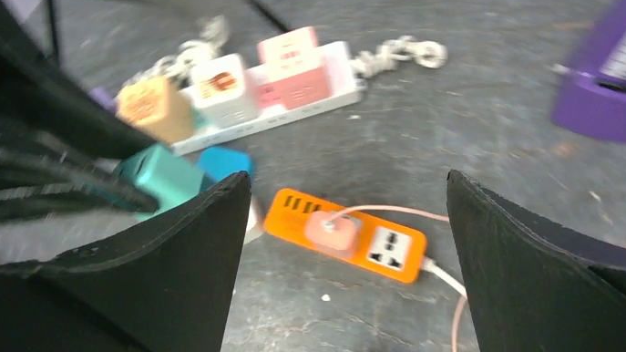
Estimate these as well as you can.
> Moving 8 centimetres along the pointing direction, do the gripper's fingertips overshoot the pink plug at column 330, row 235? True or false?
True
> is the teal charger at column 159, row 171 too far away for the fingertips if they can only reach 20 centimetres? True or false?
False
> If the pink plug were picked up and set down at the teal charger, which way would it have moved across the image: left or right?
Left
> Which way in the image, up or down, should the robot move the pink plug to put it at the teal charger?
Up
